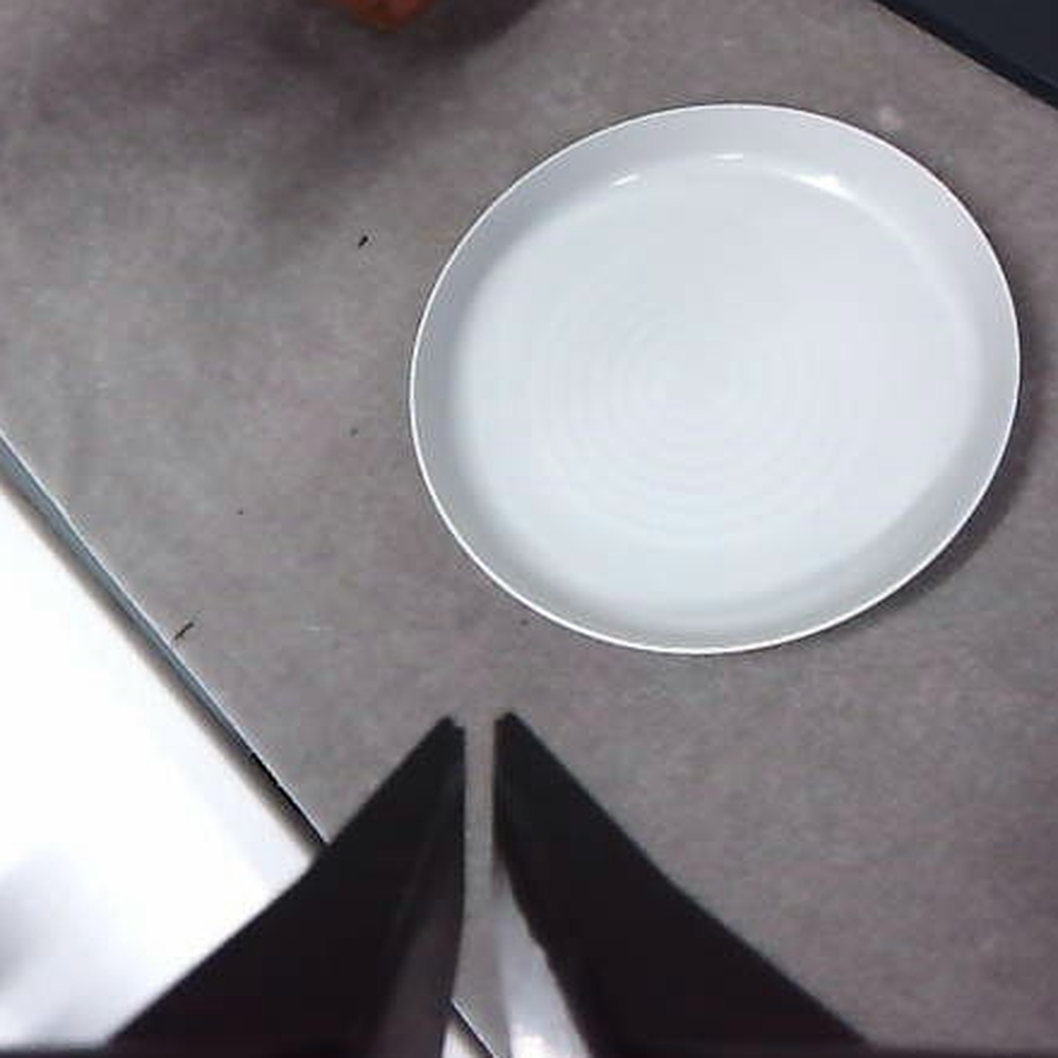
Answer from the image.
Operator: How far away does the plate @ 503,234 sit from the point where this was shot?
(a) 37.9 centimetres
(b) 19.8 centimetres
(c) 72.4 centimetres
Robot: a
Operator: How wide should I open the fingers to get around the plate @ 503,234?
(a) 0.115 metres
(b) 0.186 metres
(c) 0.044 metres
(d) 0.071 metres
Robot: b
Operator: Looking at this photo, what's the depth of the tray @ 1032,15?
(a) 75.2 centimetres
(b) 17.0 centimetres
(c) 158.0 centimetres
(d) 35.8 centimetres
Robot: d
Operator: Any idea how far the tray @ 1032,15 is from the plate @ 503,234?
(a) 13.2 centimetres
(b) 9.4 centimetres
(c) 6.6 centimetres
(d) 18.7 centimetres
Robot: d
